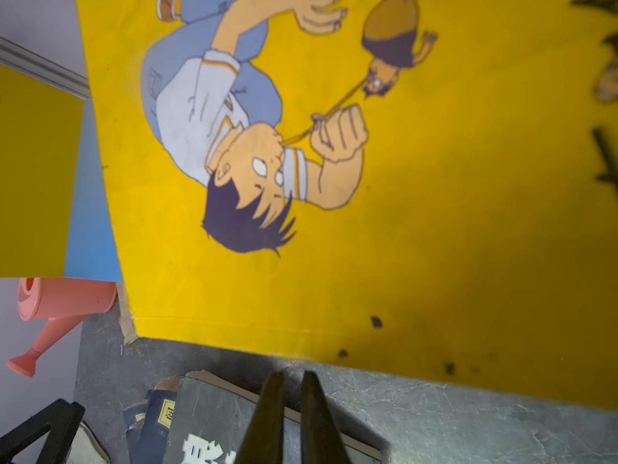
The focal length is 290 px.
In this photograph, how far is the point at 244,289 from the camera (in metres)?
0.094

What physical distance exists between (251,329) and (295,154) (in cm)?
5.3

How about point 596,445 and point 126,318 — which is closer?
point 596,445

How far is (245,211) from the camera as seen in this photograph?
0.306 feet

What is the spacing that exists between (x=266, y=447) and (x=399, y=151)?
0.225 ft

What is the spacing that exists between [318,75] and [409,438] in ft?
0.923

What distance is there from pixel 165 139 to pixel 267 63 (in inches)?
1.92

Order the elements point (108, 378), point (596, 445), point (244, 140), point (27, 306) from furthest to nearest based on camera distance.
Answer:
point (108, 378) → point (27, 306) → point (596, 445) → point (244, 140)

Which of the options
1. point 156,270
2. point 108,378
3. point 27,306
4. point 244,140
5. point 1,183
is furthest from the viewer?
point 108,378

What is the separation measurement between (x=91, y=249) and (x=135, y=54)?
254 millimetres

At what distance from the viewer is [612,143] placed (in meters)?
0.051

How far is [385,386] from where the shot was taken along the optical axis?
0.271 m

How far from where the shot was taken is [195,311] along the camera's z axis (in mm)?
105

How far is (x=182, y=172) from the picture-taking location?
10.4 centimetres

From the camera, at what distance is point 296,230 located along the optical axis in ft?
0.278

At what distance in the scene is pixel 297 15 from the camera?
0.080 meters

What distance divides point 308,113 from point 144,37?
0.077 meters

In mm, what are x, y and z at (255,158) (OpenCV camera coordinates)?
(-17, -22, 90)

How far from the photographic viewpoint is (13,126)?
281 mm

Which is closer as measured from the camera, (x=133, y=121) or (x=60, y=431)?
(x=133, y=121)

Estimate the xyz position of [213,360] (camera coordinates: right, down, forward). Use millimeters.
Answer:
(-127, 157, 384)

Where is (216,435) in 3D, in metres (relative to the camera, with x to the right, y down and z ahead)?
(-0.096, 0.195, 0.303)

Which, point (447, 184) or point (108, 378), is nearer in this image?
point (447, 184)
